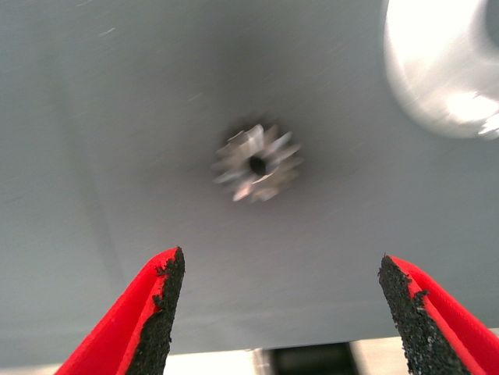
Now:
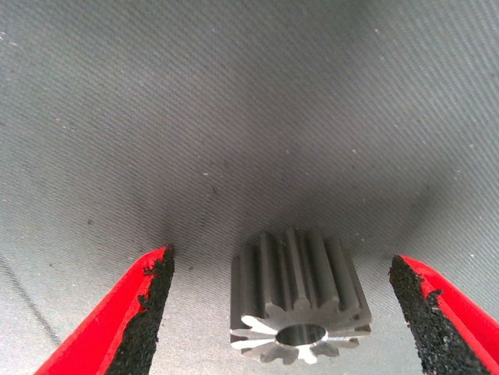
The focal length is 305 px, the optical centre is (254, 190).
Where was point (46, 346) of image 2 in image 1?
[103, 246]
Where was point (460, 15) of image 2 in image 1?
out of view
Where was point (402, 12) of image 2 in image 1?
out of view
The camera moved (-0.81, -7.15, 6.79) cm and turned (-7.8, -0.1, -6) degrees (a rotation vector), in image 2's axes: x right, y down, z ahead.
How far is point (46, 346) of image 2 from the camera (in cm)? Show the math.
Same point in image 1: (103, 246)
Lens distortion: small
Corrected for the turn = (103, 246) rotated by (7.8, 0.1, 6) degrees = (103, 188)
Disparity in y = 188 − 346 = -158 px
Pixels from centre = 188 − 190 = -2 px
Depth = (focal length × move down − pixels from centre × move ahead) / disparity = (305 × (-7.15) − (-2) × 6.79) / (-158) = (-2180.75 − (-13.58)) / (-158) = -2167.17 / (-158) = 13.7 cm
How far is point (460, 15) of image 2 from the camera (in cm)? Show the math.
Same point in image 1: out of view, so can't triangulate
Depth by eye ≈ 5.9 cm
